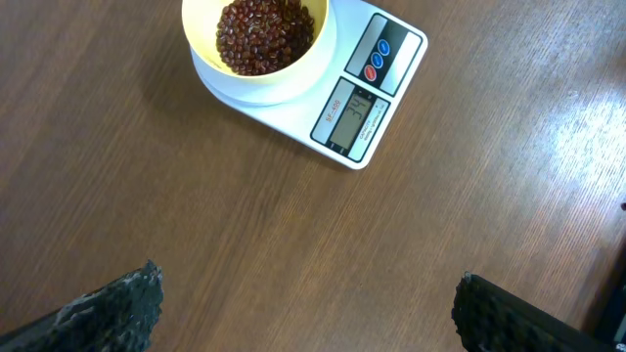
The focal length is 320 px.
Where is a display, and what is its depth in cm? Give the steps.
Position in the image: (355, 112)
Opposite edges: (338, 144), (363, 97)
Span in the image = sqrt((363 - 338)**2 + (144 - 97)**2) = 53 px
Real span ~ 5.2 cm
Depth = focal length * real span / span in the image = 320 * 5.2 / 53 = 31.4 cm
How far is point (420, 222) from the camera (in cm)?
31.2
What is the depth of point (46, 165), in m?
0.344
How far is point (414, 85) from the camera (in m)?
0.324
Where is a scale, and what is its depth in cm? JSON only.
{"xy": [331, 108], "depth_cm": 30.6}
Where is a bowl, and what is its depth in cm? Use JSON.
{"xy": [194, 23], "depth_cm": 26.3}
